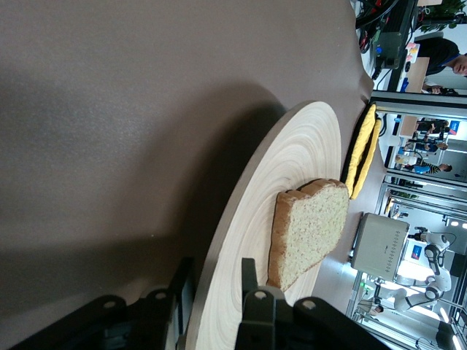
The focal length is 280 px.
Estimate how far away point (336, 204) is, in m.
0.356
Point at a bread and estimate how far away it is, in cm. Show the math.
Position in the image: (311, 230)
Endpoints: (301, 274), (315, 179)
Apparent size = √((315 − 301)² + (274 − 179)²) = 96 px
Actual size ≈ 11.4 cm
Distance from the camera = focal length × actual size / apparent size = 280 × 11.4 / 96 = 33.2 cm
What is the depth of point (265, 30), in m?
0.231
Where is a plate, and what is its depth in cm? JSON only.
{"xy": [292, 168], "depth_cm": 28.5}
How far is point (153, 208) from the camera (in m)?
0.170
